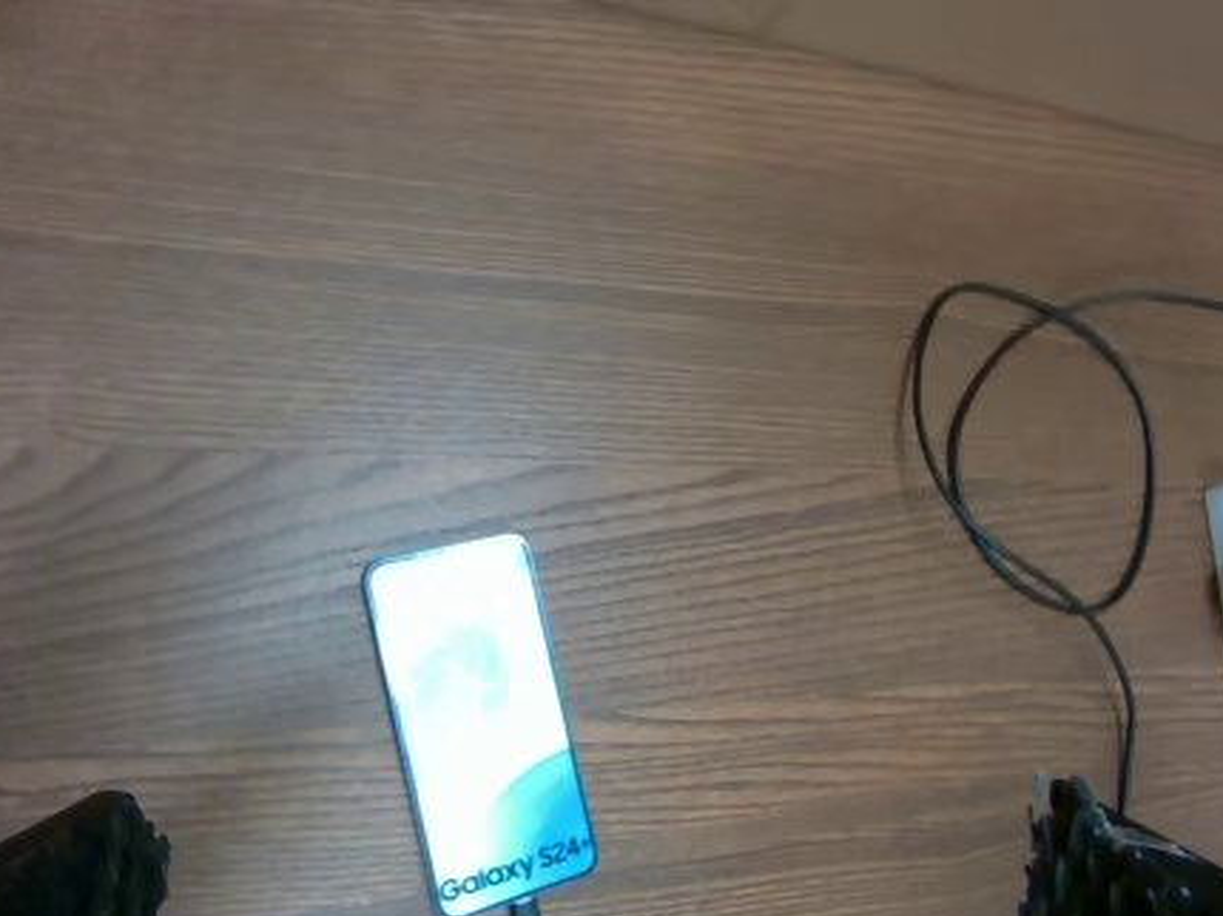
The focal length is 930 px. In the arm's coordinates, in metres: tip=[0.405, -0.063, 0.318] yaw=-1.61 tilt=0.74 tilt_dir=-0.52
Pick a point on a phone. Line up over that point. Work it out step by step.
Phone: at (450, 595)
Where the gripper would land: (300, 718)
Gap right in the picture ~ 0.060 m
Gap up in the picture ~ 0.054 m
Picture right, in the arm's axes = (cos(yaw), sin(yaw)) = (cos(-1.61), sin(-1.61)) = (-0.039, -0.999)
Picture up, in the arm's axes = (-sin(yaw), cos(yaw)) = (0.999, -0.039)
Move = gap right * picture right + gap up * picture up = 0.060 * (-0.039, -0.999) + 0.054 * (0.999, -0.039) = (0.052, -0.062) m
Target = tip + move = (0.405, -0.063) + (0.052, -0.062) = (0.457, -0.125) m
Distance to move = sqrt(0.052**2 + (-0.062)**2) = 0.081 m
Lined up already (within 0.02 m)? 0.081 >= 0.02, so no
